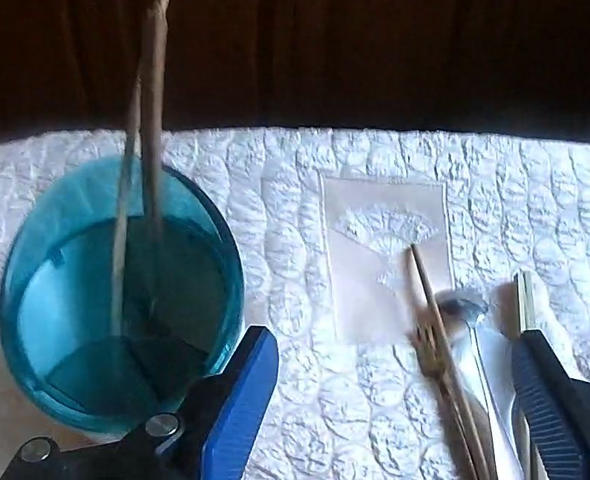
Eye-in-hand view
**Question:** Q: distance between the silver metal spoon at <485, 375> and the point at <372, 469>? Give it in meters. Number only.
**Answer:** 0.104

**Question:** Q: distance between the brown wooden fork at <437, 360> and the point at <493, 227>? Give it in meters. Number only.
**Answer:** 0.129

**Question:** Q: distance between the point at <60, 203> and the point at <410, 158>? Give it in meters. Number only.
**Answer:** 0.266

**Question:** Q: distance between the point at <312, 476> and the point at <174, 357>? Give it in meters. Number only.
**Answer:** 0.119

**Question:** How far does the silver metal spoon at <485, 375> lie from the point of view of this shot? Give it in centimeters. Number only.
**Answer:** 28.7

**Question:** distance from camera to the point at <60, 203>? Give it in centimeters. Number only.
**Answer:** 21.1

